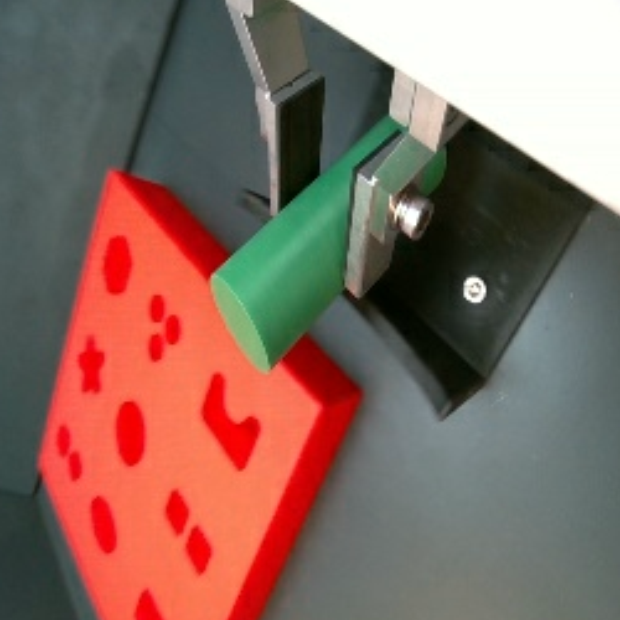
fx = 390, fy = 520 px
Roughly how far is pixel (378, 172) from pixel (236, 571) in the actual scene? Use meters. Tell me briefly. The distance of pixel (378, 172) from pixel (236, 571) is about 0.19 m.
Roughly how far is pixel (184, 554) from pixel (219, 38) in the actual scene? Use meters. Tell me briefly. The distance of pixel (184, 554) from pixel (219, 38) is about 0.29 m.
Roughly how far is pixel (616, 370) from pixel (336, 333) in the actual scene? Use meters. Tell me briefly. The distance of pixel (616, 370) from pixel (336, 333) is about 0.14 m.
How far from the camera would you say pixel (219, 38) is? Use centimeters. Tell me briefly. Measured from the camera, pixel (219, 38) is 31 cm away.
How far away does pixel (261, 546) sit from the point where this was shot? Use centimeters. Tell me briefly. From the lens, pixel (261, 546) is about 21 cm away.
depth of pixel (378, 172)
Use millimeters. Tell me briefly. Looking through the camera, pixel (378, 172) is about 119 mm away.
